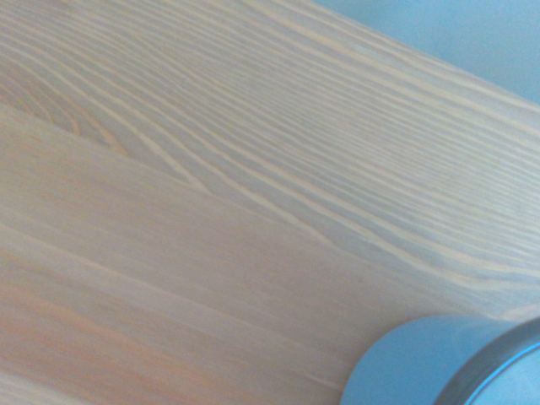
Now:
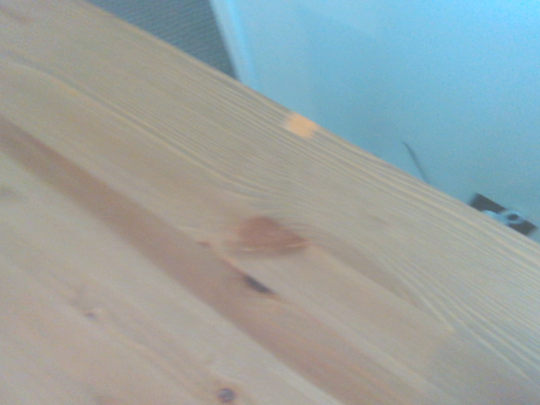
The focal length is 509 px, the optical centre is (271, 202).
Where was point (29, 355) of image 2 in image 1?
out of view
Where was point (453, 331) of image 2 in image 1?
[235, 201]
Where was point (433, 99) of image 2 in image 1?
out of view
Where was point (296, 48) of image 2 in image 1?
out of view
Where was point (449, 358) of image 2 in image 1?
[232, 247]
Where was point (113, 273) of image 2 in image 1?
out of view
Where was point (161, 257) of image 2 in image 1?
out of view
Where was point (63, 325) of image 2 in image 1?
out of view
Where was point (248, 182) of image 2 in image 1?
out of view
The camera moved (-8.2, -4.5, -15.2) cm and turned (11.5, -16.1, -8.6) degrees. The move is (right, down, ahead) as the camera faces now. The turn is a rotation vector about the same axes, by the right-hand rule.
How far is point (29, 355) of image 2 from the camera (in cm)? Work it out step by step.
In image 1: out of view, so can't triangulate
Depth by eye: about 36.1 cm
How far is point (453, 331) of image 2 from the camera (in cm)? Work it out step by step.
In image 1: (235, 201)
Lens distortion: small
With the camera's turn undone = (235, 201) rotated by (-11.5, 16.1, 8.6) degrees = (373, 311)
Parallax in x = 373 - 453 = -80 px
Pixels from centre = 373 - 271 = 102 px
Depth = (focal length * move right - pixels from centre * move ahead) / parallax = (509 * (-8.2) - 102 * (-15.2)) / (-80) = (-4173.8 - (-1550.4)) / (-80) = -2623.4 / (-80) = 32.8 cm
